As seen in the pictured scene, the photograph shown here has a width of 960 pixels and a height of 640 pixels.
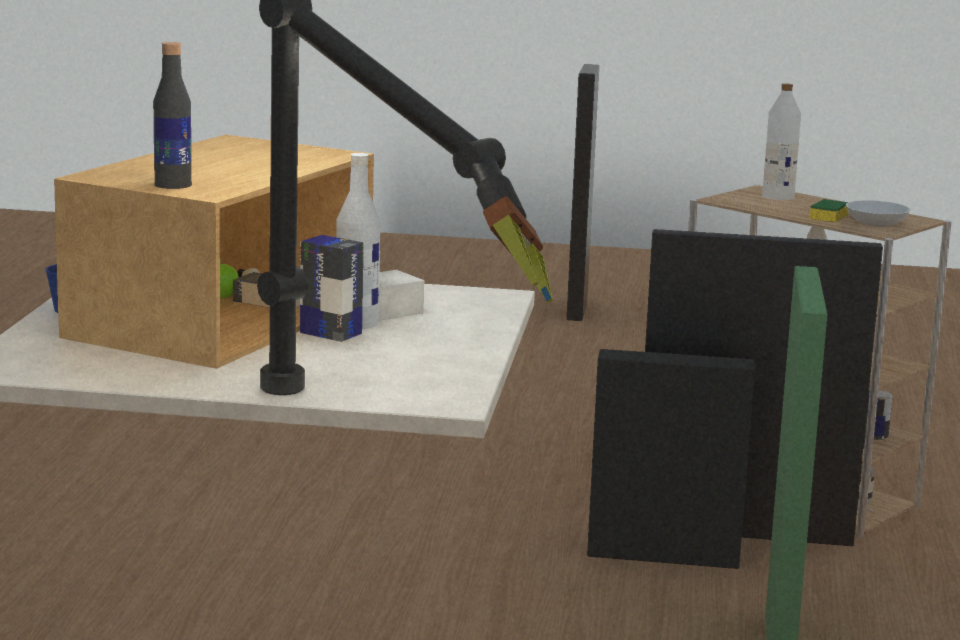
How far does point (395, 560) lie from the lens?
4498 mm

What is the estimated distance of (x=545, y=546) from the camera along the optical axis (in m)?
4.615

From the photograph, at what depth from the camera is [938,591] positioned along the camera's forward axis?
4429 mm

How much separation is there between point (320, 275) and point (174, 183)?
302 millimetres

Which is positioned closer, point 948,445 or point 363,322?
point 363,322

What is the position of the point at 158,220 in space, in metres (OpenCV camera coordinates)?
(-0.514, -0.159, 2.888)

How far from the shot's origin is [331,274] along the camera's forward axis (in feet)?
10.007

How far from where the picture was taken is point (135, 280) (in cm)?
293.7

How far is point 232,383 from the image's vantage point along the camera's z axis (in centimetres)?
283.7

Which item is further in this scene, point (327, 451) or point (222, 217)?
point (327, 451)

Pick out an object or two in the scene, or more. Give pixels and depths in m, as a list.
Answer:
- bottle [172,124]: 2.892 m

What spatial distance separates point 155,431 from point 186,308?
8.234ft

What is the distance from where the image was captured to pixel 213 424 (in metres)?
5.418

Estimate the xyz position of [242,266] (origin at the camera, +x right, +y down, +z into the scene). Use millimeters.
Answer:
(-452, -102, 3441)

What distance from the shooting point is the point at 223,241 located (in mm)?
3442

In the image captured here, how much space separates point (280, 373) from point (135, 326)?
0.322 metres

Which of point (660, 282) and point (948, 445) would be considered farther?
point (948, 445)

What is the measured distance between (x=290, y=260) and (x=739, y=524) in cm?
206.0
